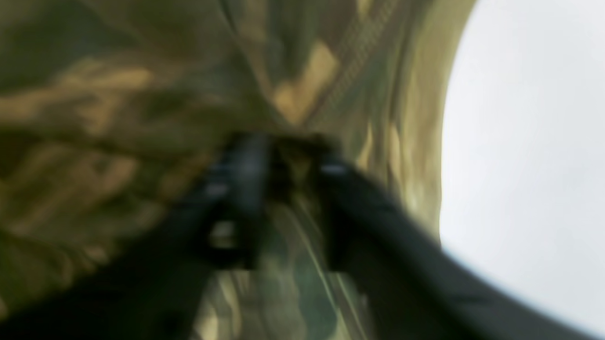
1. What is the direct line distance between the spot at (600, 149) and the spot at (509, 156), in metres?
0.044 metres
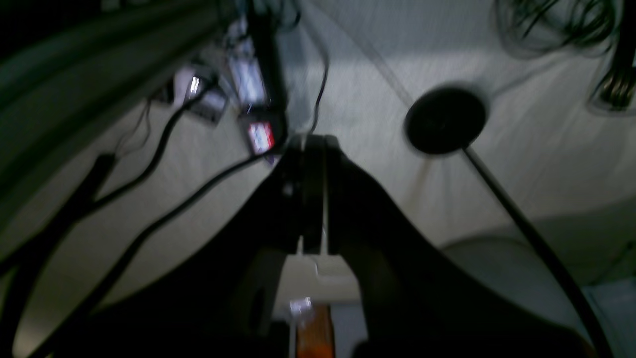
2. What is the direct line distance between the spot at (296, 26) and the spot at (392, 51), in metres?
0.192 metres
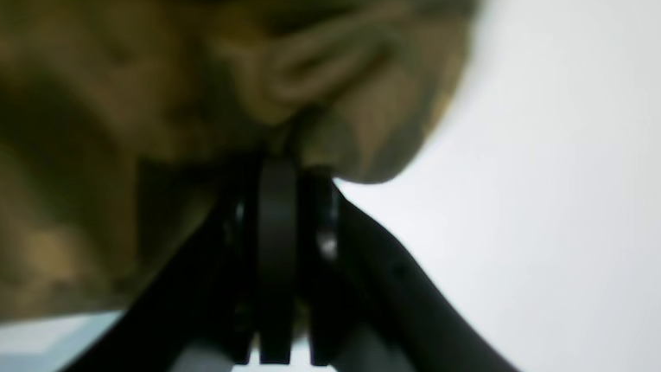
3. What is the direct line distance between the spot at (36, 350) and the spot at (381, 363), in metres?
0.129 metres
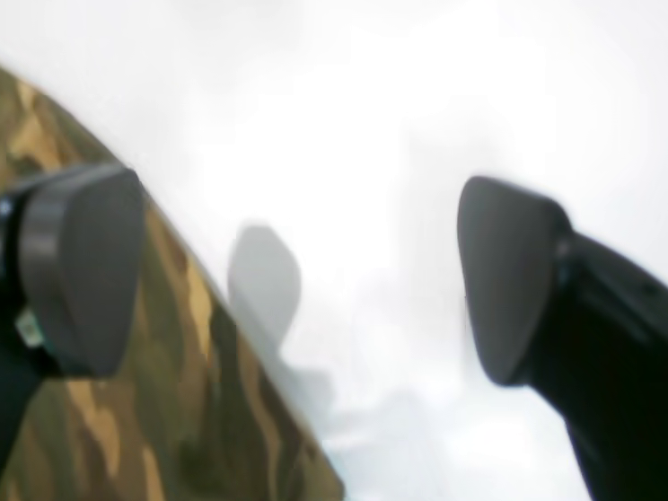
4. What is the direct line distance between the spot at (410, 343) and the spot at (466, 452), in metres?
0.038 metres
